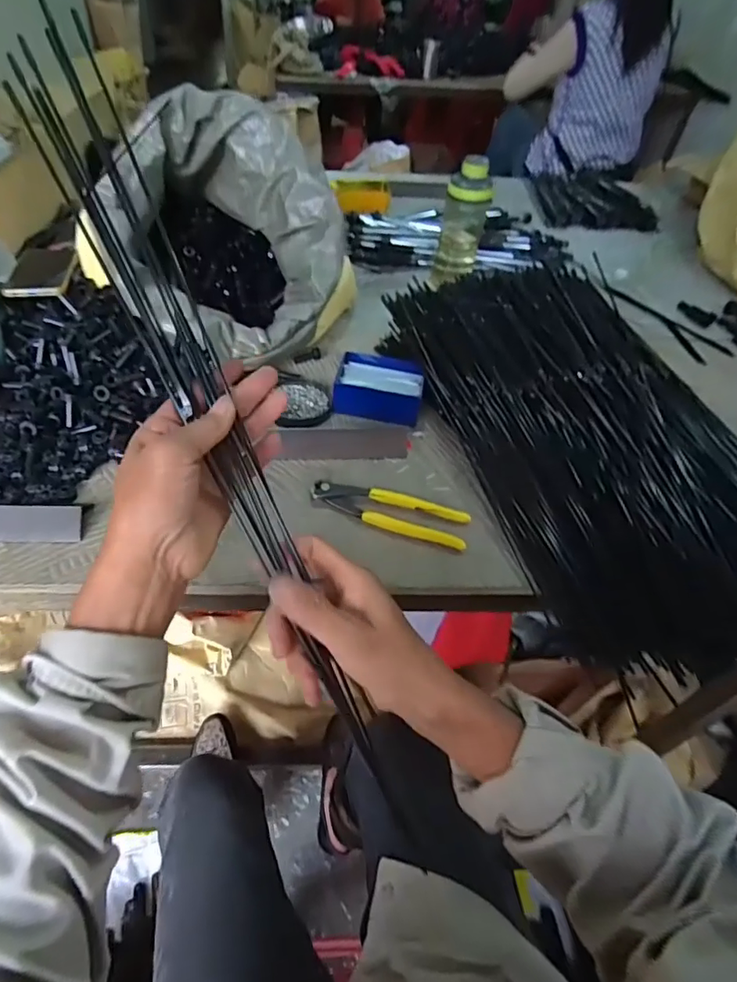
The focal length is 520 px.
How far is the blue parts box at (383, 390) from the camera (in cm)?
66.6
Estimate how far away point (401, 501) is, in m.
0.529
